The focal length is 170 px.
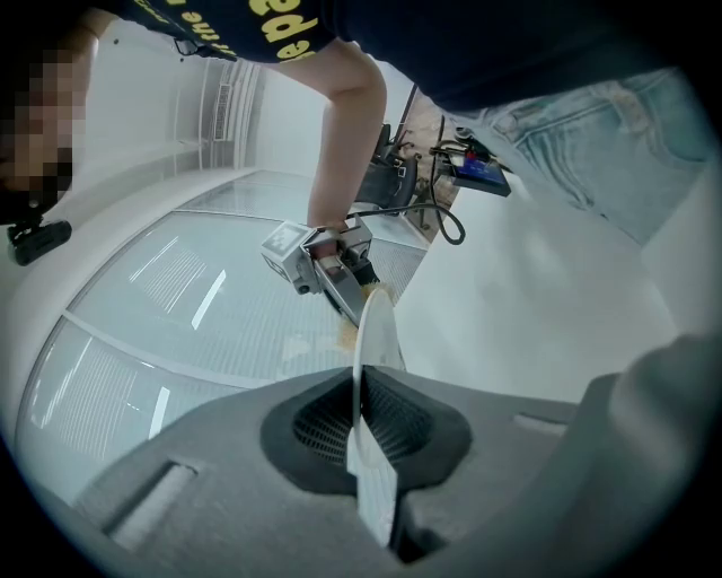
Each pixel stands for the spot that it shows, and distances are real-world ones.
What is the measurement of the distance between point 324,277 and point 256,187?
2178 mm

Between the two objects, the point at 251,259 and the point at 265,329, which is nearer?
the point at 265,329

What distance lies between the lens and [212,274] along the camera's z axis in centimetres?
61.9

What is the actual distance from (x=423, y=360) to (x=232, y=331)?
2.045ft

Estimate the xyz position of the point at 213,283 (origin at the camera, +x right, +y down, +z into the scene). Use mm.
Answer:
(-624, -4, 590)

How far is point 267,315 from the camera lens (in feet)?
1.900

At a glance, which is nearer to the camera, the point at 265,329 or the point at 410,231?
the point at 265,329

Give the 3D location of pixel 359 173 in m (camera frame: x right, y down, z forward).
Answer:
(-0.002, -0.166, 0.225)

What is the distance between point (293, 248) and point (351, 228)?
9.9 cm

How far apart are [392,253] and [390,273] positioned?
28.1cm

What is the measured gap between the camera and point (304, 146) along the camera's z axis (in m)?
2.265

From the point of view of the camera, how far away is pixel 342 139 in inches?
7.41

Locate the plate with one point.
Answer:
(372, 340)

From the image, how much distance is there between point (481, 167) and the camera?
0.209m

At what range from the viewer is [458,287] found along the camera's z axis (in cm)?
38.7

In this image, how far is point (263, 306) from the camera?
60.2 cm

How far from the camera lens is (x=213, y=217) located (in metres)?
0.966

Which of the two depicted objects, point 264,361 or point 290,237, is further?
point 264,361
